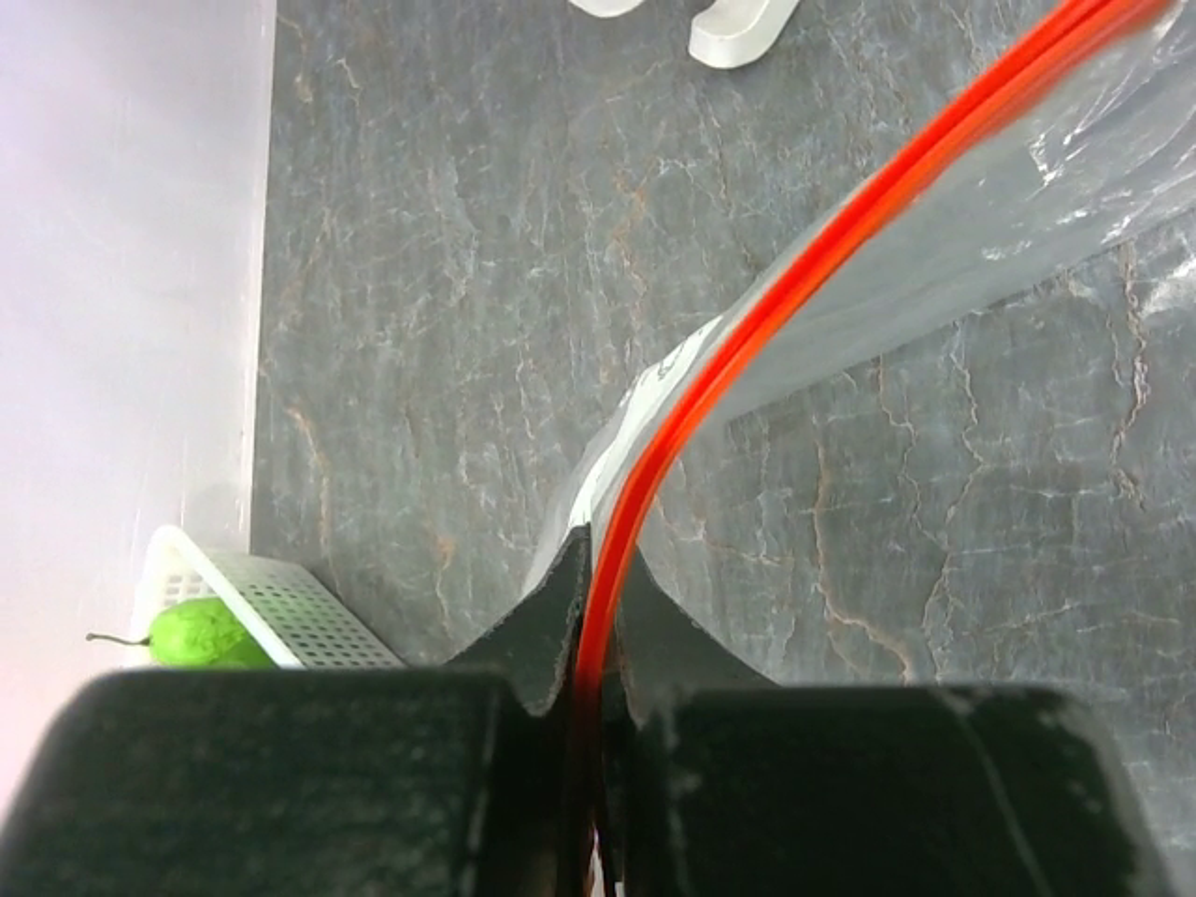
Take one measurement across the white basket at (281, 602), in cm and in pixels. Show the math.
Real size: about 16.5 cm
Edge pixels: (140, 580), (357, 621)
Size in the image = sqrt((357 - 140)^2 + (621 - 580)^2) = 221 px
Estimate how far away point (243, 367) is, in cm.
65.2
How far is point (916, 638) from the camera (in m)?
0.31
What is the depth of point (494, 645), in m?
0.09
